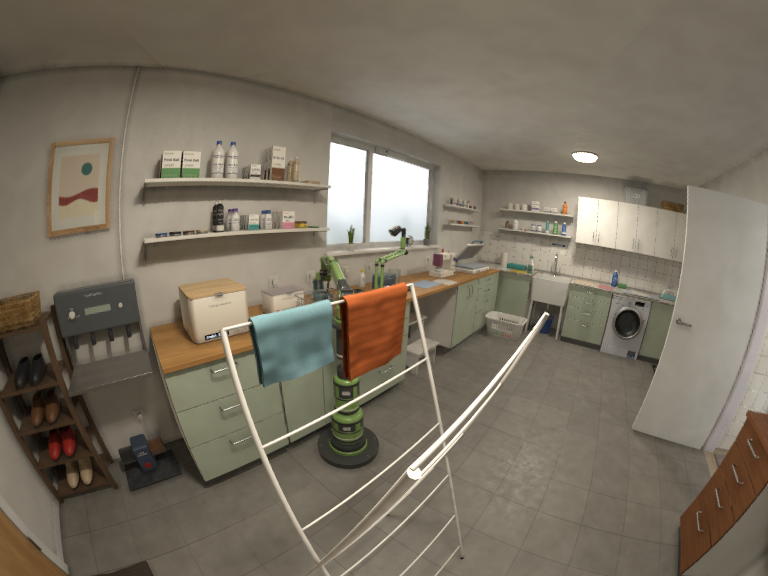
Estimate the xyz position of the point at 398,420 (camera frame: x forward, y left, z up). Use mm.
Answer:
(2098, -113, -1036)

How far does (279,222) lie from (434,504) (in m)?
2.027

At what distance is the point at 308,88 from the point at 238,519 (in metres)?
2.816

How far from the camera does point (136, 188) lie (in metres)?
1.155

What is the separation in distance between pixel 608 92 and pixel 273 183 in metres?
2.285

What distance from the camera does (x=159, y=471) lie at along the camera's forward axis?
1175 millimetres

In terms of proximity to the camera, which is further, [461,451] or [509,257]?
[509,257]

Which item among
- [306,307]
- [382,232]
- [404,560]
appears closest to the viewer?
[306,307]

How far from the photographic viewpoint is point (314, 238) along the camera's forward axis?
224.6 cm

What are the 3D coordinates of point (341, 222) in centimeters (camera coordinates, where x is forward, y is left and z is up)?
(261.3, 39.4, 60.7)

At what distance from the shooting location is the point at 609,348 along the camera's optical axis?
3086 mm

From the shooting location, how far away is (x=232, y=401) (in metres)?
1.290

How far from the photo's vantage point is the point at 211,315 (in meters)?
1.274

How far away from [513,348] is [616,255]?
218.8cm

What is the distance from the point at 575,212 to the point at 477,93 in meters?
2.988

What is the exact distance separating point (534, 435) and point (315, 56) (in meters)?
3.009

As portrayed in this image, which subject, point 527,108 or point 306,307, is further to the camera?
point 527,108

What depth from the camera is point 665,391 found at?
1.425 m

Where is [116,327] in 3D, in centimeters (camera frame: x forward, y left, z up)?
(118.1, 158.4, -23.4)

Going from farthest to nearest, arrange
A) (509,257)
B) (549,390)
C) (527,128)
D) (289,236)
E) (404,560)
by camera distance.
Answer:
1. (509,257)
2. (549,390)
3. (527,128)
4. (289,236)
5. (404,560)

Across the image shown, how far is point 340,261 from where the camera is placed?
2.506 m

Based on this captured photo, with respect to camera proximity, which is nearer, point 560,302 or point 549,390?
point 549,390

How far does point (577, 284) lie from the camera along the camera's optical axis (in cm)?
331.3
